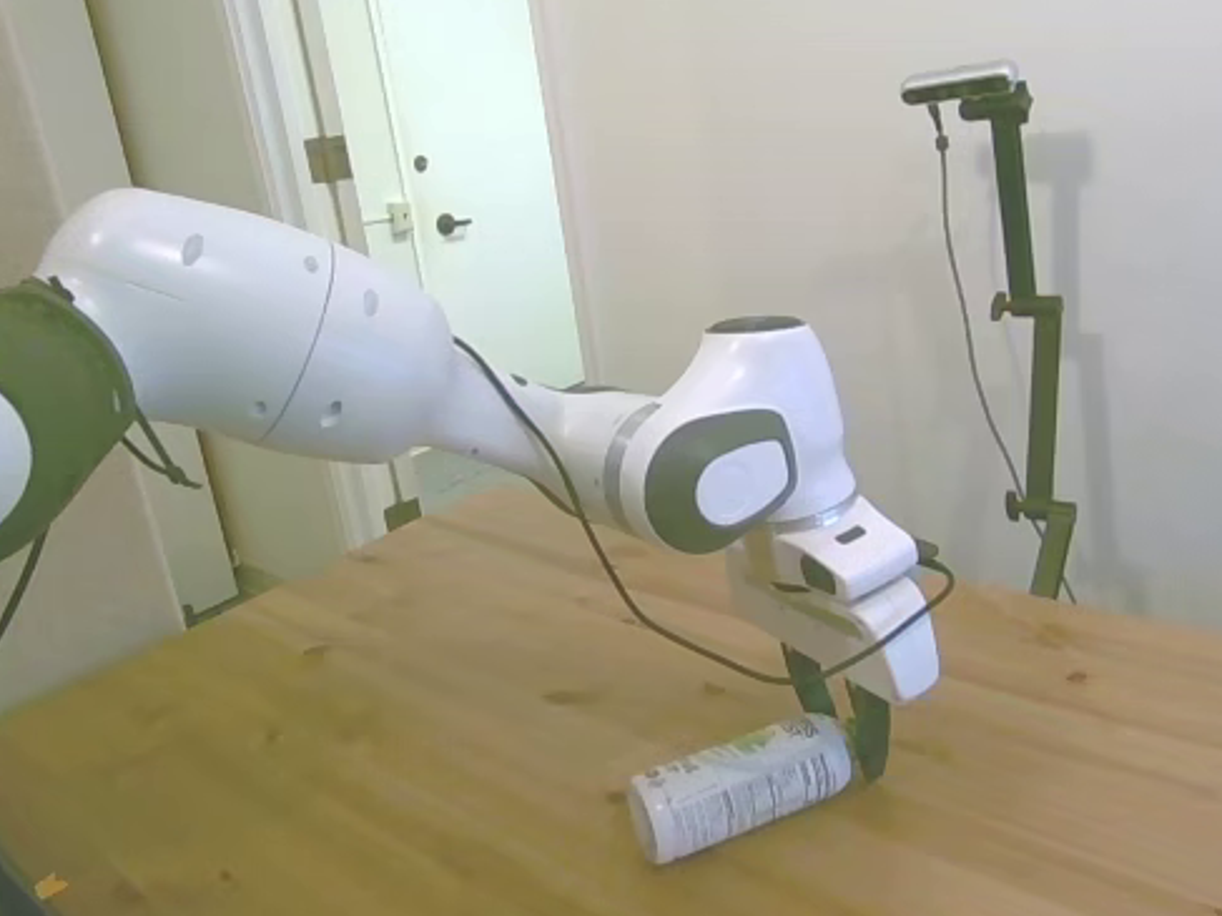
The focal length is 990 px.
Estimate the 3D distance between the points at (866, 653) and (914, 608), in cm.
4.6
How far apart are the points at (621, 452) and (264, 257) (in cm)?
24.9
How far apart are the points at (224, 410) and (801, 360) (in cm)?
34.7
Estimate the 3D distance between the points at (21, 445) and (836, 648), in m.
0.507
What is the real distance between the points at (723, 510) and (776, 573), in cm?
10.2
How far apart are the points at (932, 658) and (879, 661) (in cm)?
3.4
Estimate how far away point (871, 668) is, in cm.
64.7
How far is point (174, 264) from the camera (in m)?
0.429
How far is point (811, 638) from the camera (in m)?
0.705
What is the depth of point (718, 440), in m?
0.590
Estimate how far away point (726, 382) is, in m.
0.620
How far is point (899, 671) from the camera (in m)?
0.623
